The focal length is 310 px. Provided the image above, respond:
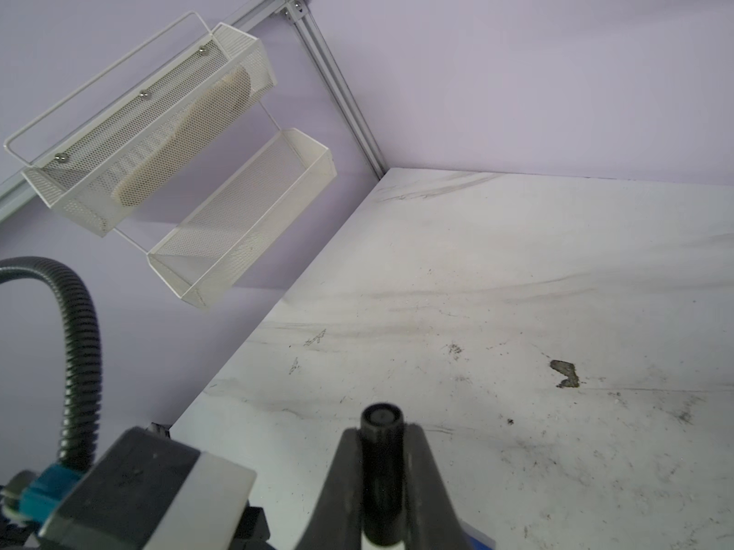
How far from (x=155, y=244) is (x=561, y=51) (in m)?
0.659

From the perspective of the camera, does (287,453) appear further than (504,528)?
Yes

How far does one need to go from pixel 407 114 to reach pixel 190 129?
38.2 centimetres

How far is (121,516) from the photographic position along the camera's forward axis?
0.291ft

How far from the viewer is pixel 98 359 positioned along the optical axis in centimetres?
12.1

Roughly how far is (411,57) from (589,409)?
0.524 meters

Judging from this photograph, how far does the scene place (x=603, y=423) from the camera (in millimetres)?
272

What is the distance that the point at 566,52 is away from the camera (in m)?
0.346

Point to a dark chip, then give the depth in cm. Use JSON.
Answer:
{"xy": [566, 371], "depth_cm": 31.1}

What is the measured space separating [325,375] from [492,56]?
0.491 metres

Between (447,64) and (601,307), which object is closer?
(601,307)

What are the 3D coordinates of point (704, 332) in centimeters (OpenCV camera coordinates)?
(30.7, 4.9, 26.9)

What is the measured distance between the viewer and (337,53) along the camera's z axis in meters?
0.615

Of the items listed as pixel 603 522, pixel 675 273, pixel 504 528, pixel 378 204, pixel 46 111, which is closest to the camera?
pixel 603 522

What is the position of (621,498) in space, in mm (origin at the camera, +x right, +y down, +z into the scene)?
(202, 166, 240)

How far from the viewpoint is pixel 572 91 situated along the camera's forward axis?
14.58 inches

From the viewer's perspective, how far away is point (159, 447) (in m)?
0.105

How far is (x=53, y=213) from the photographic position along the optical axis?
1.547 ft
